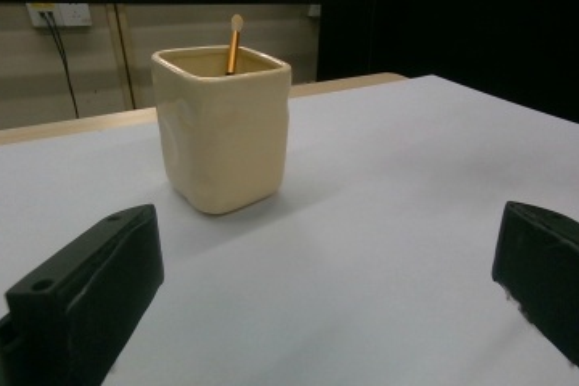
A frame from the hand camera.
Does the cup @ (222, 113) span less than 4 centimetres in width?
Answer: No
Picture-wise, does getting the cup @ (222, 113) to the gold-handled brush @ (237, 20) require moving it down or up?
Answer: Up
